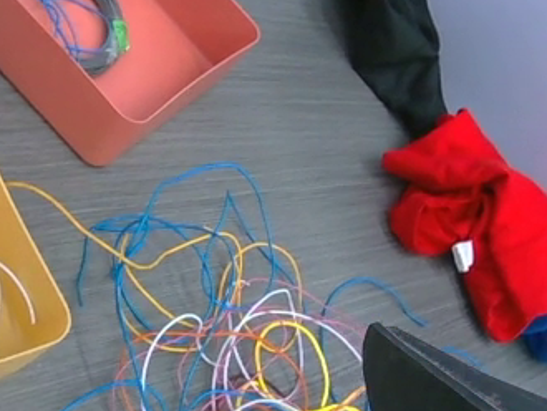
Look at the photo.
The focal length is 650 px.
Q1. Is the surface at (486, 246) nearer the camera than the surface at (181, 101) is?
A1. no

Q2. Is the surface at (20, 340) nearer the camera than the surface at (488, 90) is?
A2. yes

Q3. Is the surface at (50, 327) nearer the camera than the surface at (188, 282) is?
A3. yes

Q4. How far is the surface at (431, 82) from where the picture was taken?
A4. 72.1 centimeters

